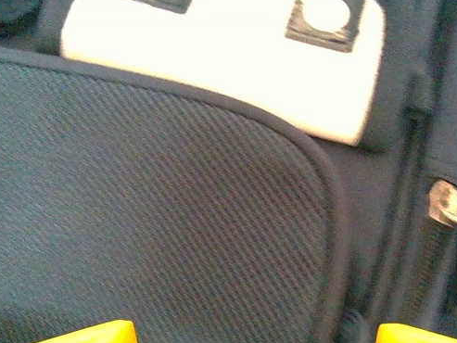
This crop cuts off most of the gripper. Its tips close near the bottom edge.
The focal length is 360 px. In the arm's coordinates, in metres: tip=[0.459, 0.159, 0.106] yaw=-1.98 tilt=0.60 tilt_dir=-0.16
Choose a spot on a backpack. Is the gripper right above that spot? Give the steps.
Backpack: pixel (285, 187)
Where the gripper would land: (265, 325)
Offset right in the picture ≈ 0.007 m
Offset up in the picture ≈ 0.040 m
Picture right, in the arm's axes = (cos(yaw), sin(yaw)) = (cos(-1.98), sin(-1.98)) = (-0.398, -0.917)
Picture up, in the arm's axes = (-sin(yaw), cos(yaw)) = (0.917, -0.398)
Move = offset right · picture right + offset up · picture up = 0.007 · (-0.398, -0.917) + 0.040 · (0.917, -0.398) = (0.034, -0.022) m
Target = tip + move = (0.459, 0.159) + (0.034, -0.022) = (0.493, 0.137) m
Length of the move = √(0.034² + (-0.022)²) = 0.040 m
Lined up (within 0.02 m)? 0.040 ≥ 0.02, so no
